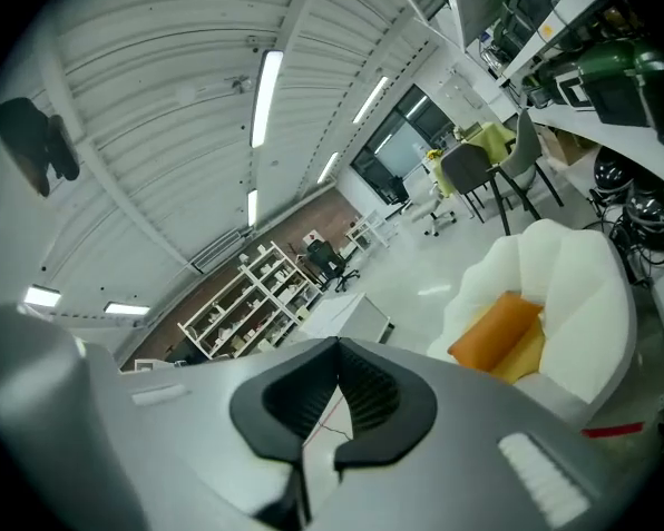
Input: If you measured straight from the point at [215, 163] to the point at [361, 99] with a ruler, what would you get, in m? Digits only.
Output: 3.28
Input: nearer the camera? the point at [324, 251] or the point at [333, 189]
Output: point at [324, 251]
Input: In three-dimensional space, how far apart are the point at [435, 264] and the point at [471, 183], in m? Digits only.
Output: 0.89
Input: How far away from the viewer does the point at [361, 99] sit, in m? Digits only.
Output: 2.66
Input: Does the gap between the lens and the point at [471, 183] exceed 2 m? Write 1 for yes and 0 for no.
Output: 0
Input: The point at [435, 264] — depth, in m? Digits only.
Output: 1.61
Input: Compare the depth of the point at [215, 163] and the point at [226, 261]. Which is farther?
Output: point at [226, 261]
